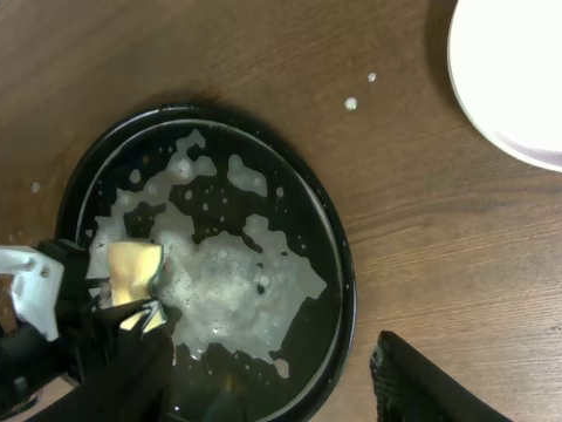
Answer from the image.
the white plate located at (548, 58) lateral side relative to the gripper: right
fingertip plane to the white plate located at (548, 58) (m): 0.222
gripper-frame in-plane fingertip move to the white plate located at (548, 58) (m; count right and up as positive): 0.199, 0.058
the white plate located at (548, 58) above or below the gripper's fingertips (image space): above
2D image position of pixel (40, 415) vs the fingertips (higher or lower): lower
